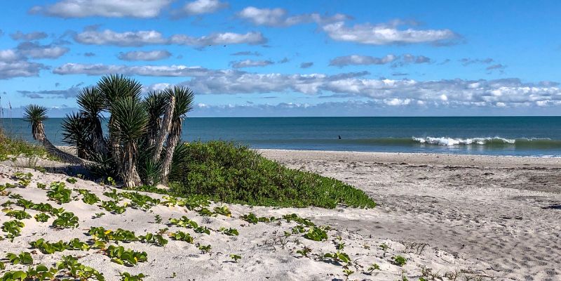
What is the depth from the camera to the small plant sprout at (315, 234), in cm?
776.6
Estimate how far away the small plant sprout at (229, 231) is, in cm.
762.9
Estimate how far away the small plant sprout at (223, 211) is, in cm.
884.4
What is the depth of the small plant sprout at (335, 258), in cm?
678.5
